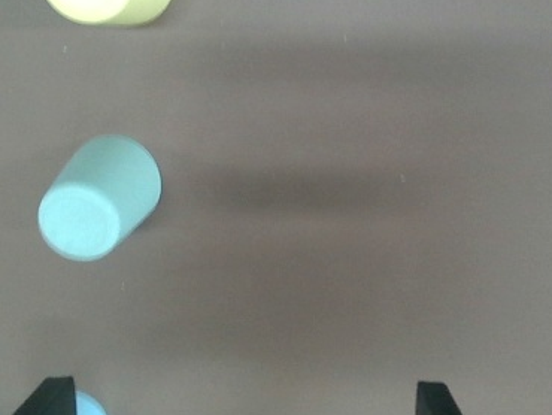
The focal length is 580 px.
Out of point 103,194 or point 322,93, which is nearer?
point 103,194

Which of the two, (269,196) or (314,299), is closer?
(269,196)

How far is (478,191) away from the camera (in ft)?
1.503

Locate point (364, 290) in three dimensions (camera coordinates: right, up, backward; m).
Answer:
(0.077, -0.071, -0.500)

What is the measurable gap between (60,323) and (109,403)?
98 mm

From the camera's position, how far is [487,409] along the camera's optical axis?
0.545 m

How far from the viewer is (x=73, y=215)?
15.27 inches

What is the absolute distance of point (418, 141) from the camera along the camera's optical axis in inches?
17.45

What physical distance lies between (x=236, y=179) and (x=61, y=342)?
231 millimetres

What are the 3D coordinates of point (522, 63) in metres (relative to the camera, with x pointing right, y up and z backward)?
(0.182, 0.106, -0.416)

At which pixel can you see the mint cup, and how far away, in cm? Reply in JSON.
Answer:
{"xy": [97, 197], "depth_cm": 38.2}

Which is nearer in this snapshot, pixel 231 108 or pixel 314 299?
pixel 231 108

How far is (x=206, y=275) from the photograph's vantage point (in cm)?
50.1

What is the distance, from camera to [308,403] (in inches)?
21.73

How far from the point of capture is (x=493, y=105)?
42.9 centimetres

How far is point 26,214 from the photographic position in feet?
1.596

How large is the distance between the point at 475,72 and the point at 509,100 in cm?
3.5

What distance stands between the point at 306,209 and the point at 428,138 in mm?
112
